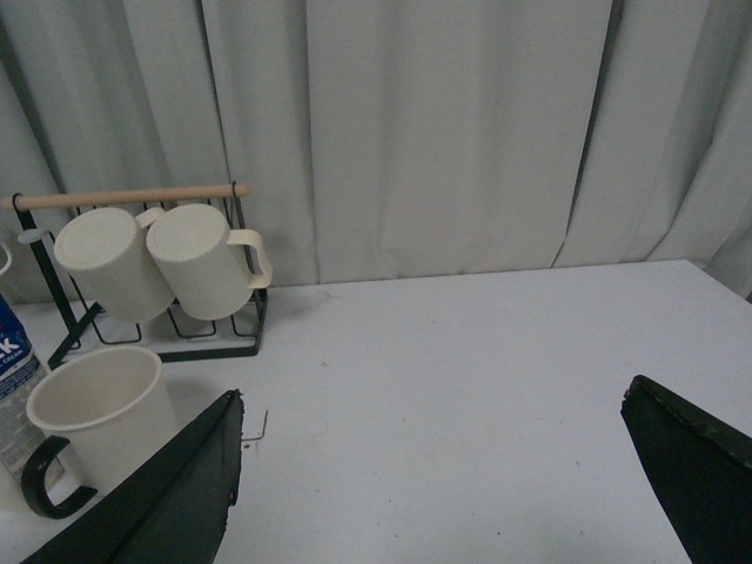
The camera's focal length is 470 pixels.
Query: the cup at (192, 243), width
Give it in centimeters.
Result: 9.2 centimeters
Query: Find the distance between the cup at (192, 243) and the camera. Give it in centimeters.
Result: 42.9 centimeters
